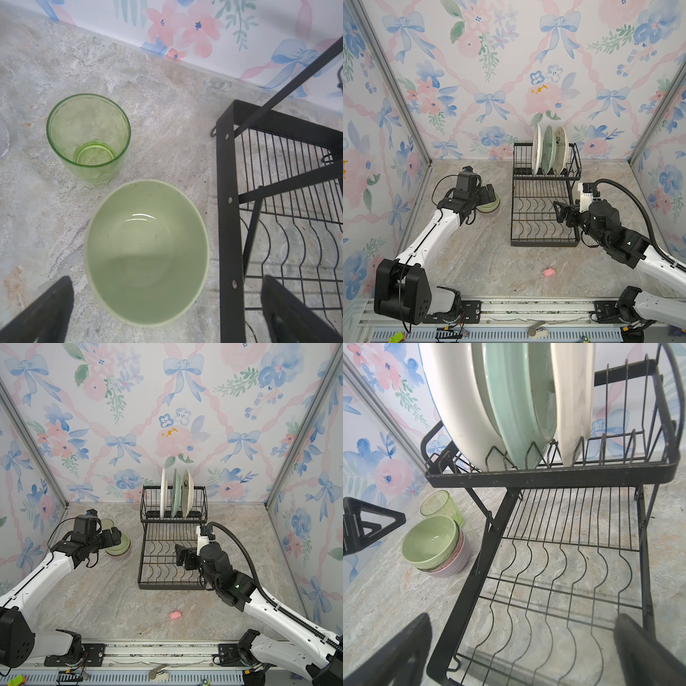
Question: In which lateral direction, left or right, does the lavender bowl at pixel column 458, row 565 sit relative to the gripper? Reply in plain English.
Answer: I'm going with left.

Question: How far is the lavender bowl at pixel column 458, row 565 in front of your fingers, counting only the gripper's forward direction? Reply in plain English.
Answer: 10.1 inches or so.

